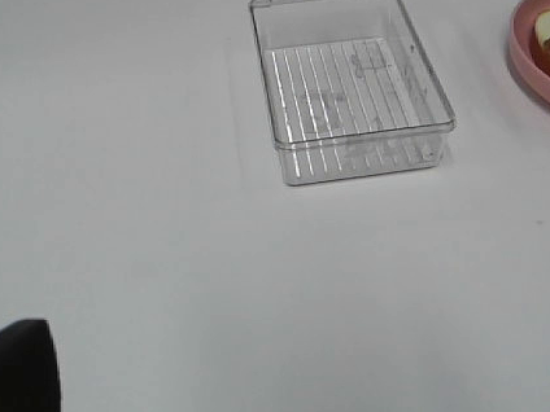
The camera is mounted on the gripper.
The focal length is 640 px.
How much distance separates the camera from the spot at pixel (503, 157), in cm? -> The depth is 49.4cm.
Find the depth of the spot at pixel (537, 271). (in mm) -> The depth is 425mm.
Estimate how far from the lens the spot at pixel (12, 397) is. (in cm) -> The camera is 10.6cm from the spot at pixel (12, 397).
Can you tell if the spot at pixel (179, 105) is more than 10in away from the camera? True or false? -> true
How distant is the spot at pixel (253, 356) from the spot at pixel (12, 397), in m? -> It's about 0.299m.
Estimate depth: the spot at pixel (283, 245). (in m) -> Somewhere near 0.451m.
